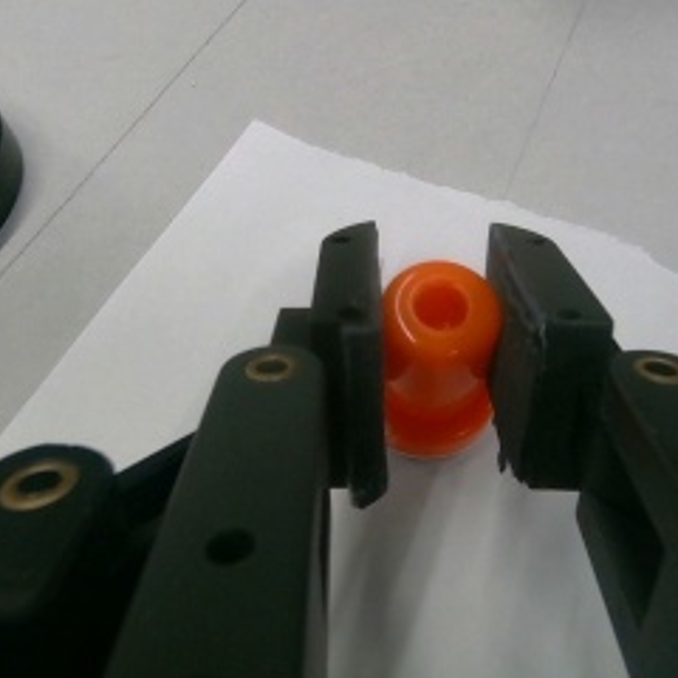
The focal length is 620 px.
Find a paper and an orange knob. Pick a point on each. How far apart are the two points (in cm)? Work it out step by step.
Paper: pixel (467, 600), depth: about 9.9 cm
Orange knob: pixel (442, 312), depth: about 10.0 cm
Difference across the image: about 4.7 cm
Depth difference = 10.0 - 9.9 = 0.1 cm
Straight-line distance = sqrt(difference across the image^2 + depth difference^2) = sqrt(4.7^2 + 0.1^2) = 4.7 cm
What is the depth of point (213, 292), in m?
0.127
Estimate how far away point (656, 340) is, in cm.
12.4
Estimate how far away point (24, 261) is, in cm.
12.9
